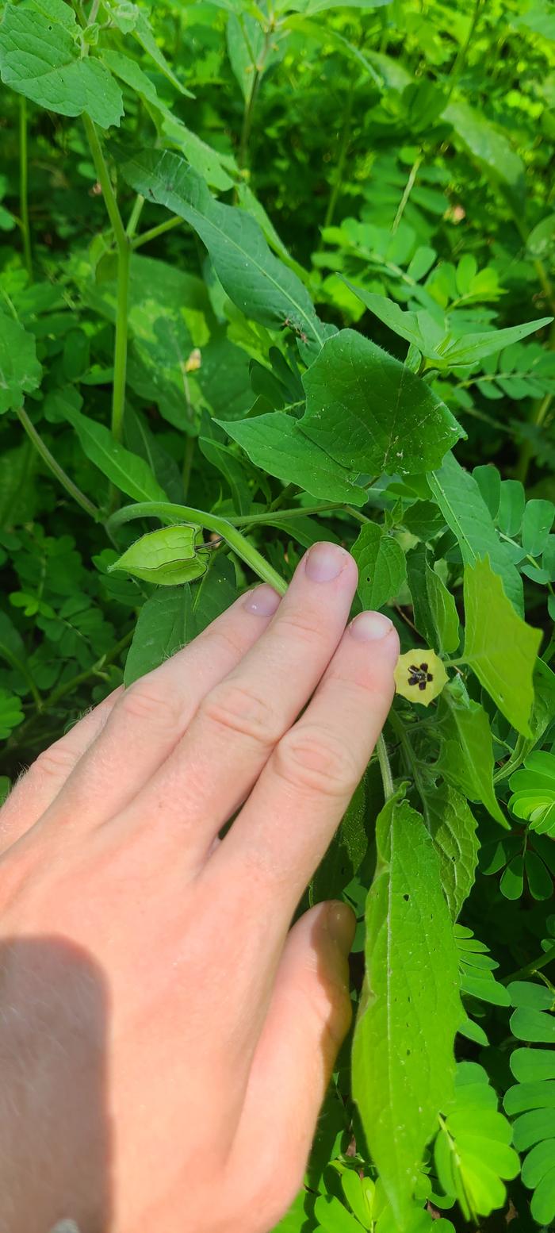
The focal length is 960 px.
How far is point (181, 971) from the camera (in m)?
0.172
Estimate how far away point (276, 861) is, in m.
0.180
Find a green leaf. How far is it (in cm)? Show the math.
Location: (227, 244)
Endpoints: (141, 153), (321, 343)
Span in the image = √((321 − 141)² + (343 − 153)²) = 262 px
Actual span ≈ 7.0 cm
Distance from the camera = focal length × actual span ÷ span in the image = 960 × 7.0 ÷ 262 = 25.6 cm
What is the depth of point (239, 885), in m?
0.178
